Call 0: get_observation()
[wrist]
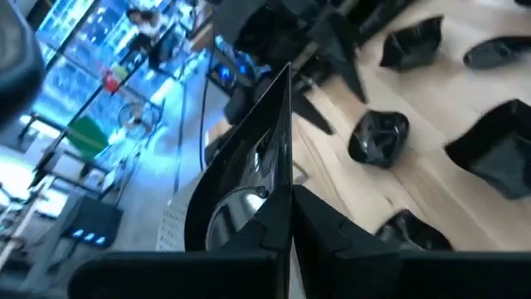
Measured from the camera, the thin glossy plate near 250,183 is 0.15m away.
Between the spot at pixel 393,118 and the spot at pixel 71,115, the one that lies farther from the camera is the spot at pixel 71,115.
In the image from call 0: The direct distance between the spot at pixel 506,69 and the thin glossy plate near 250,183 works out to 0.38m.
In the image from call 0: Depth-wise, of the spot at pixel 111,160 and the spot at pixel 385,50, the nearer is the spot at pixel 385,50.
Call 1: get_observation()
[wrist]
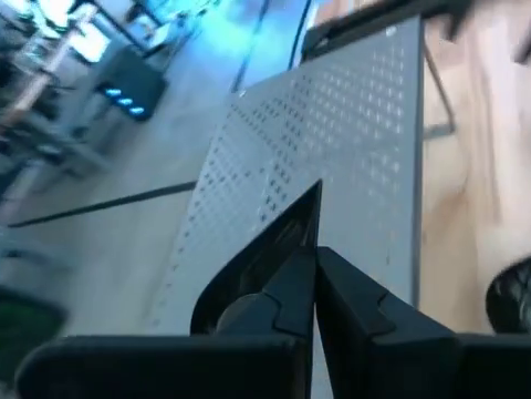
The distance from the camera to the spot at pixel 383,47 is 0.30m.
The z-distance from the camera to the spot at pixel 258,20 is 2.95m.
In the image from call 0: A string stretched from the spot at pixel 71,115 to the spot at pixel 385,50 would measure 4.97m.
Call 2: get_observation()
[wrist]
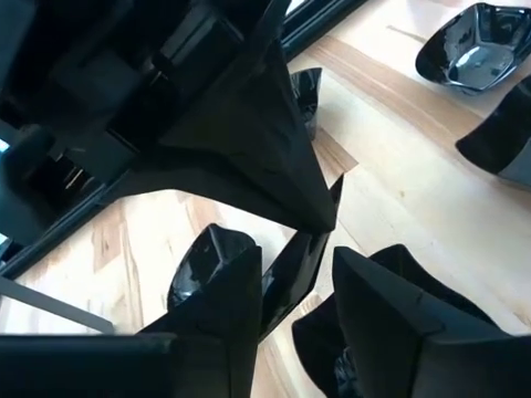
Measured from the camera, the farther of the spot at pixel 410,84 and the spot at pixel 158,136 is the spot at pixel 410,84.
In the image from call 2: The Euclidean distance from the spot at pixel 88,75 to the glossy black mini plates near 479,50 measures 0.31m.
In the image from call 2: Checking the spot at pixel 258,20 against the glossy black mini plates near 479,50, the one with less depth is the spot at pixel 258,20.
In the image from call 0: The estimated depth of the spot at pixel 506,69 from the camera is 0.33m.
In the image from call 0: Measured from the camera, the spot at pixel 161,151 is 3.51m away.
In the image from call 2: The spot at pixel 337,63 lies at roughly 0.40m from the camera.
